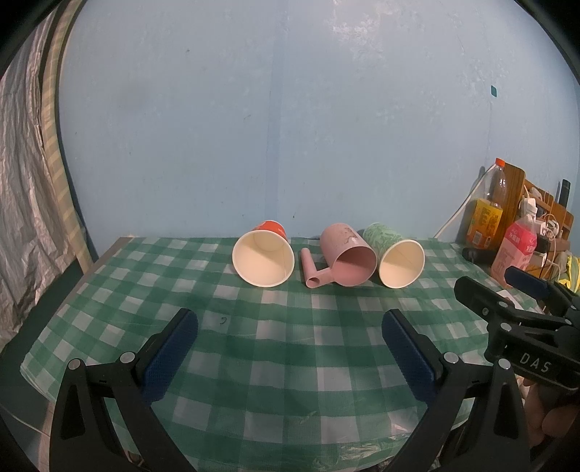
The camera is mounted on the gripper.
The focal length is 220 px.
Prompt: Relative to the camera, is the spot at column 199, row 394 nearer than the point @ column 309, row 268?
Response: yes

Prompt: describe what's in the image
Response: Paper cups lie on their sides on a cloth-covered table against a pale wall, with bottles at the right and black gripper parts in the foreground.

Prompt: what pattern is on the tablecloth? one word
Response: Checkered

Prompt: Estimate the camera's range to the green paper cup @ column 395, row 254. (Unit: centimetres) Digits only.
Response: 38.0

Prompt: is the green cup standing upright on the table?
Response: No, the green cup is lying on its side.

